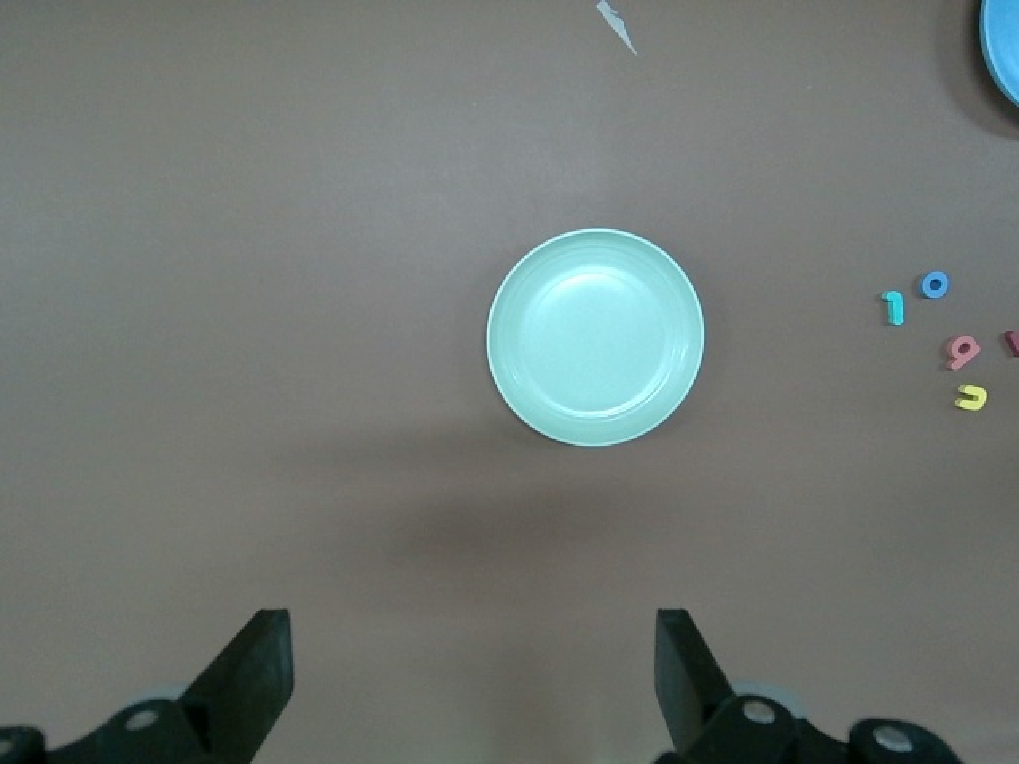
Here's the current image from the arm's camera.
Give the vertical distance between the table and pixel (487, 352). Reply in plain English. It's 2.6 centimetres up.
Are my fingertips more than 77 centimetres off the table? no
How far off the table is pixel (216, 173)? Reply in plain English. It's 0.0 centimetres up.
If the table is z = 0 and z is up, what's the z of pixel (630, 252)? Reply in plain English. Its height is 1.6 centimetres.
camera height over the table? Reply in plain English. It's 58.1 centimetres up.
